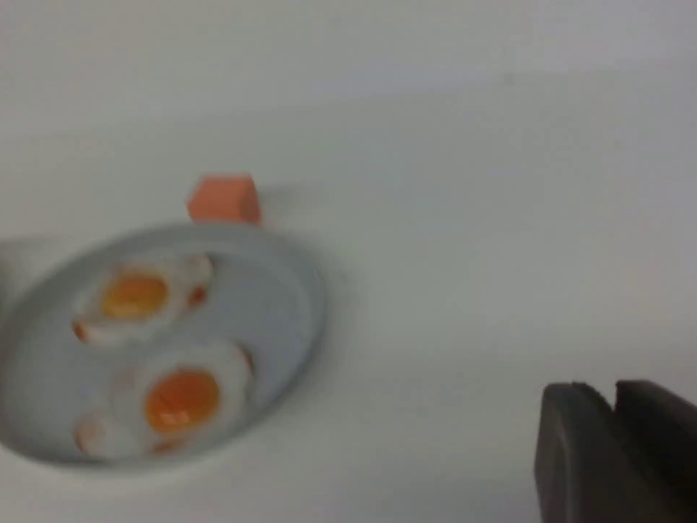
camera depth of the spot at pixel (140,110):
589 millimeters.
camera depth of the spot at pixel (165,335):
363 millimeters.
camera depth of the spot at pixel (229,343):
352 millimeters.
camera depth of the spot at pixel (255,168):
509 millimeters.
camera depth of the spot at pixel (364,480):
285 millimeters.
